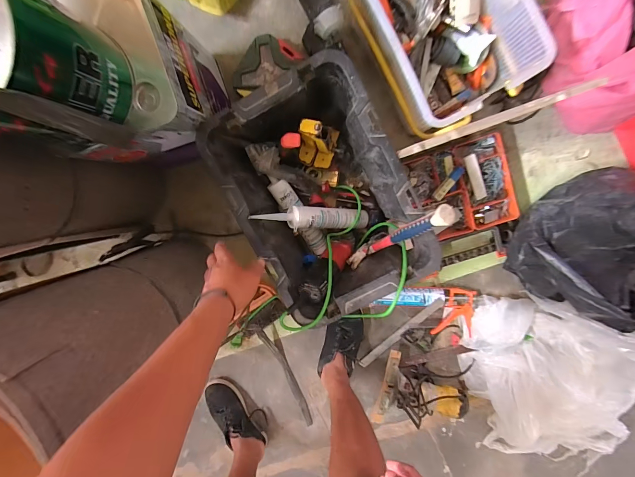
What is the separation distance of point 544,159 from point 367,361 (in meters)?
0.711

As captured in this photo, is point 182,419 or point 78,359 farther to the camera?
point 78,359

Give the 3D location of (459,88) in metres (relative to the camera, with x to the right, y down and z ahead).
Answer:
(0.340, -0.358, 0.746)

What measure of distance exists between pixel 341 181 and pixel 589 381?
74.1 centimetres

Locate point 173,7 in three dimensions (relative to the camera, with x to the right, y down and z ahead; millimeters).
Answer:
(-371, -592, 803)

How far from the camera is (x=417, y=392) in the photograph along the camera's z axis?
832 millimetres

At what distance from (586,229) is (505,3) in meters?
0.497

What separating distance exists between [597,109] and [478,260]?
1.381ft

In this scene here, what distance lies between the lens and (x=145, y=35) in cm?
49.9

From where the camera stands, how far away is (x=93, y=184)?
2.005ft

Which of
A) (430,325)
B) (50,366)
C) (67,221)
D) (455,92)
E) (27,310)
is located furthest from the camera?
(430,325)

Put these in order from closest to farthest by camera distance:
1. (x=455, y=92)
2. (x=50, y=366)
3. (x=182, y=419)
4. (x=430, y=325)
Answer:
(x=182, y=419)
(x=50, y=366)
(x=455, y=92)
(x=430, y=325)

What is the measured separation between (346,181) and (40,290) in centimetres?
64.3

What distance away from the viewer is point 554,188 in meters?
0.780

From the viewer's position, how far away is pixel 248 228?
23.96 inches

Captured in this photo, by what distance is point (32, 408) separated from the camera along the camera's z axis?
312 millimetres

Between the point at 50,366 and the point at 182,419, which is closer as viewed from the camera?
the point at 182,419

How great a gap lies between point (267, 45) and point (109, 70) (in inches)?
16.76

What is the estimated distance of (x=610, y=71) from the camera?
637 mm

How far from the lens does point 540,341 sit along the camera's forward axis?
2.665 ft

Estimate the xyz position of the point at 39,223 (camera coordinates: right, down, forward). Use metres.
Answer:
(-0.475, -0.026, 0.533)

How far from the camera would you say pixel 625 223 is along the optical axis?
67.1 cm

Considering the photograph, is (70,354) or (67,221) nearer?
(70,354)
